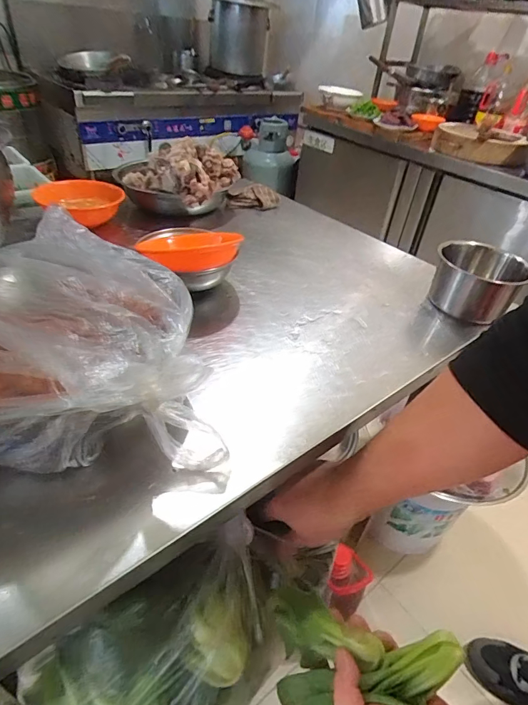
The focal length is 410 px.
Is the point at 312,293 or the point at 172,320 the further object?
the point at 312,293

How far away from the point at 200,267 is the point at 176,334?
204mm

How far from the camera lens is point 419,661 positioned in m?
0.352

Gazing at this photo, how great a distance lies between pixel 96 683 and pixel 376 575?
93.1cm

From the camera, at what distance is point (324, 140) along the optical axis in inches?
88.41

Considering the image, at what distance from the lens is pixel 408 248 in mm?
2085

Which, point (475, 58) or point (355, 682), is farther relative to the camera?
point (475, 58)

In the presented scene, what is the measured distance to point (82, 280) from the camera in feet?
1.247

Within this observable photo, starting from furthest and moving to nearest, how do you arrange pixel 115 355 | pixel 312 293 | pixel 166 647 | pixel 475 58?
pixel 475 58 > pixel 312 293 > pixel 166 647 > pixel 115 355

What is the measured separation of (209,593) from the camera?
0.434m

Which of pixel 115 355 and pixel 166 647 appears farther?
pixel 166 647

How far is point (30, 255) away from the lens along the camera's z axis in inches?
17.71

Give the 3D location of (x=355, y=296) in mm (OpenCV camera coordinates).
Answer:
(142, -87, 640)

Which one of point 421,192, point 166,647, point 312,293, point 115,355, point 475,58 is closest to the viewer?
point 115,355

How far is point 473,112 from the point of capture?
2.064 m

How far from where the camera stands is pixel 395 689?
0.352 meters

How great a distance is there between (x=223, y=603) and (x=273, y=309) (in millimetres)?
366

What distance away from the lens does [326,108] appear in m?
2.254

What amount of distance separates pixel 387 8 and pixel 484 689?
281.8cm

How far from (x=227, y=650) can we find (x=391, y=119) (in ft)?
7.094

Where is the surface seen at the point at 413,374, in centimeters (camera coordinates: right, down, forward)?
(18.4, 2.7, 50.6)

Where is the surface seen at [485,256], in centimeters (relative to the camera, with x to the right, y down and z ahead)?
(34.7, -15.0, 64.7)

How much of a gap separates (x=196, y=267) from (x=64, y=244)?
0.529 ft
